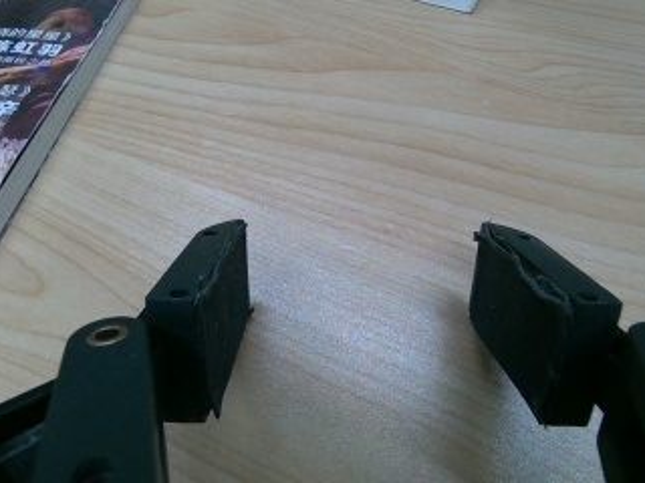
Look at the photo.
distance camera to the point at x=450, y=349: 4.0 inches.
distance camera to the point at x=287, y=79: 6.3 inches.
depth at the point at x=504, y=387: 3.8 inches.
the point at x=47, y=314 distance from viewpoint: 4.2 inches.
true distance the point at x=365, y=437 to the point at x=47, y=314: 3.2 inches.
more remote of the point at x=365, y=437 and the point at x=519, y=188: The point at x=519, y=188.
